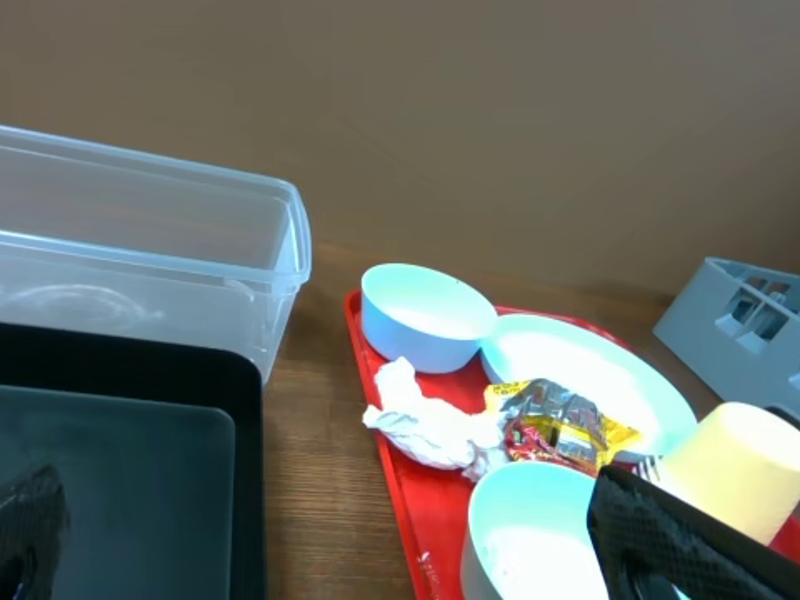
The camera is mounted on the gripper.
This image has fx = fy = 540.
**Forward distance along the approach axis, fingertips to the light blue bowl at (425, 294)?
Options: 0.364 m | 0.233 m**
0.364 m

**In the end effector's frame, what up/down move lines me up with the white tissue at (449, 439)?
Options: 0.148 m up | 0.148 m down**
0.148 m down

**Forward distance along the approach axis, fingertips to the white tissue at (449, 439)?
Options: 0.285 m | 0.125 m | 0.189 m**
0.189 m

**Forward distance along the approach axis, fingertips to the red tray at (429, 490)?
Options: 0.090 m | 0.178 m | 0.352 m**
0.178 m

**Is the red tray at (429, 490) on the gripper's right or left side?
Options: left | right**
right

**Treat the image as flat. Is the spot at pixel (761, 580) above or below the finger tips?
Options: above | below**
below

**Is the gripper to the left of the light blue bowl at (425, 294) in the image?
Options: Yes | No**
Yes

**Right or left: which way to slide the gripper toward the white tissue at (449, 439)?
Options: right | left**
right

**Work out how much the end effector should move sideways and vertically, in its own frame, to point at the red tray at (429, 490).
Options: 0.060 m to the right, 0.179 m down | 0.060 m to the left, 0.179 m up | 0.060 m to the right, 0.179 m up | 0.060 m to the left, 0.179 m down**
0.060 m to the right, 0.179 m down

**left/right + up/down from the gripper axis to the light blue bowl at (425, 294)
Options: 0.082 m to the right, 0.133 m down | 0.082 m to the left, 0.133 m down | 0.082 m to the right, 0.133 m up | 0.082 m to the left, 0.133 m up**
0.082 m to the right, 0.133 m down

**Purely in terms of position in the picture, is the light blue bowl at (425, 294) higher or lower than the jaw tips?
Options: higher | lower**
higher

